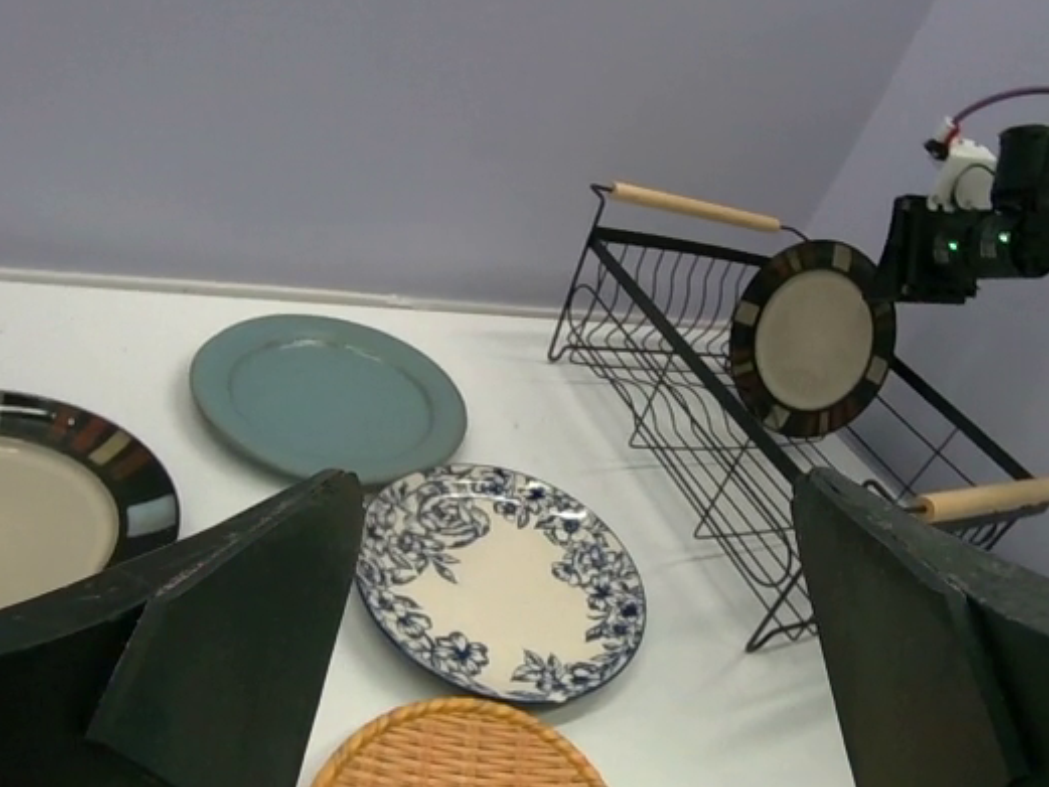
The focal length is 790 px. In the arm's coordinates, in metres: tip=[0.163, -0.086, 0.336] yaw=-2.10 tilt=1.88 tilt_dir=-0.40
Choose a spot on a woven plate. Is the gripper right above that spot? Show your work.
Woven plate: pixel (456, 781)
Going straight down, the gripper lands: below the picture
Gap right in the picture ≈ 0.047 m
Gap up in the picture ≈ 0.137 m
Picture right, in the arm's axes = (cos(yaw), sin(yaw)) = (cos(-2.10), sin(-2.10)) = (-0.505, -0.863)
Picture up, in the arm's axes = (-sin(yaw), cos(yaw)) = (0.863, -0.505)
Move = gap right × picture right + gap up × picture up = 0.047 × (-0.505, -0.863) + 0.137 × (0.863, -0.505) = (0.094, -0.110) m
New position = tip + move = (0.163, -0.086) + (0.094, -0.110) = (0.257, -0.196) m
Distance to move = √(0.094² + (-0.110)²) = 0.145 m
Lined up (within 0.02 m)? 0.145 ≥ 0.02, so no
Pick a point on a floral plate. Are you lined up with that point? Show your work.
Floral plate: pixel (492, 576)
Going straight down, the gripper lands: below the picture
Gap right in the picture ≈ 0.049 m
Gap up in the picture ≈ 0.298 m
Picture right, in the arm's axes = (cos(yaw), sin(yaw)) = (cos(-2.10), sin(-2.10)) = (-0.505, -0.863)
Picture up, in the arm's axes = (-sin(yaw), cos(yaw)) = (0.863, -0.505)
Move = gap right × picture right + gap up × picture up = 0.049 × (-0.505, -0.863) + 0.298 × (0.863, -0.505) = (0.232, -0.193) m
New position = tip + move = (0.163, -0.086) + (0.232, -0.193) = (0.395, -0.279) m
Distance to move = √(0.232² + (-0.193)²) = 0.302 m
Lined up (within 0.02 m)? 0.302 ≥ 0.02, so no
